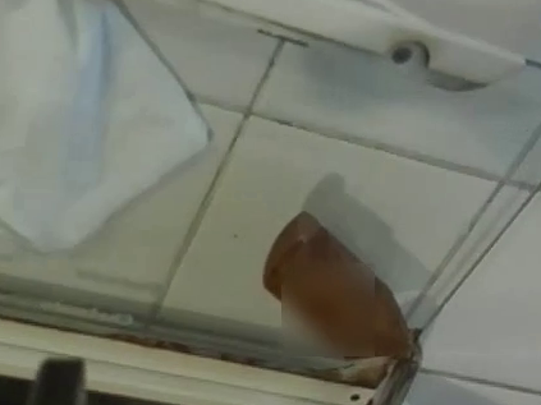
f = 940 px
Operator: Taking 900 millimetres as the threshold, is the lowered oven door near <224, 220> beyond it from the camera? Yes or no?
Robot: no
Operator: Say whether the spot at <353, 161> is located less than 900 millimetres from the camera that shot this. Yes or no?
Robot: yes
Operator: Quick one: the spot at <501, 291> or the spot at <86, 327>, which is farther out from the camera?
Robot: The spot at <501, 291> is farther.
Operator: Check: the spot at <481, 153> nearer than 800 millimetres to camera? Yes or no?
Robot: yes
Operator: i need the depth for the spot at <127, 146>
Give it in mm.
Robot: Roughly 341 millimetres.
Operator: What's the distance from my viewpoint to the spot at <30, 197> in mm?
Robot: The camera is 333 millimetres from the spot at <30, 197>.
